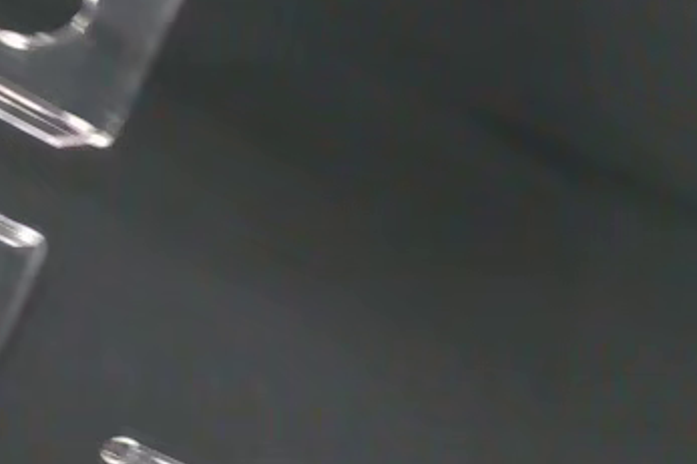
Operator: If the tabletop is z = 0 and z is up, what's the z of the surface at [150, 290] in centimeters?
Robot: 0.0
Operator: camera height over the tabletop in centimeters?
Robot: 43.5
